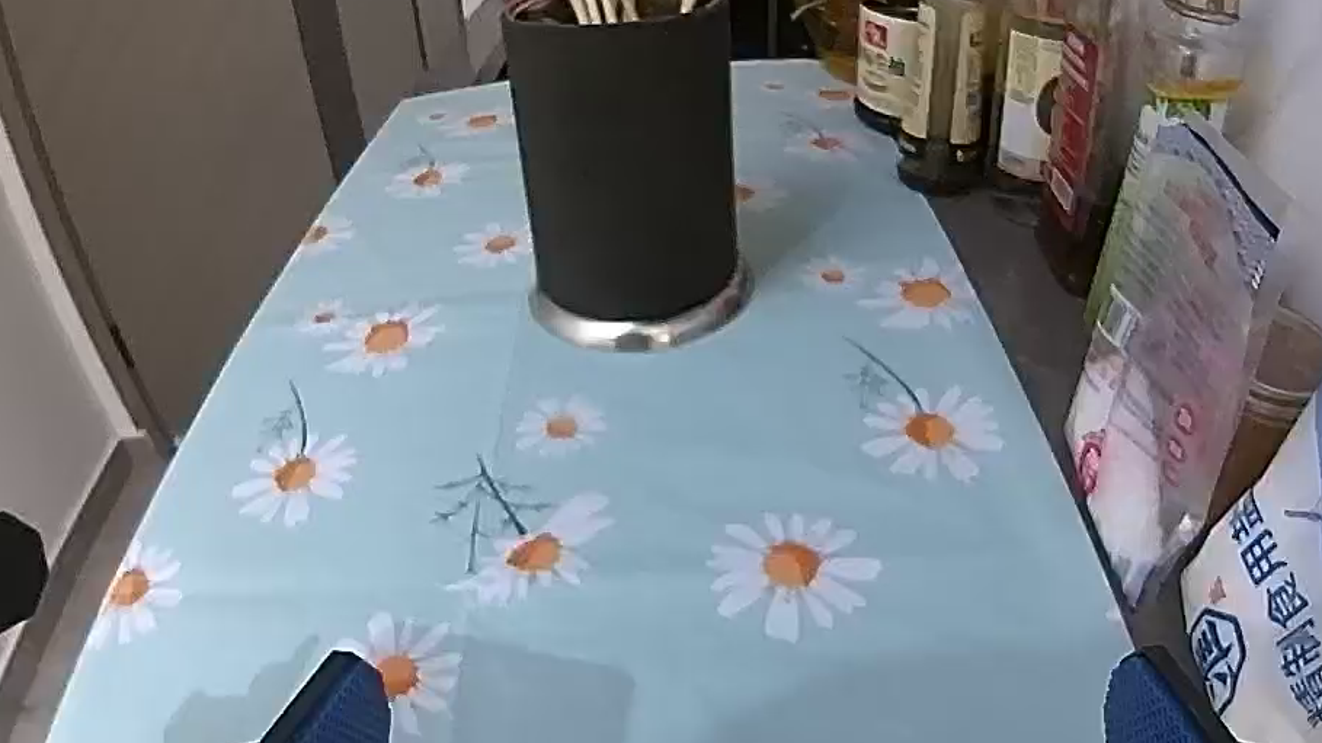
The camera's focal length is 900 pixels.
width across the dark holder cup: 3.9 inches.
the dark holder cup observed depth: 15.1 inches.
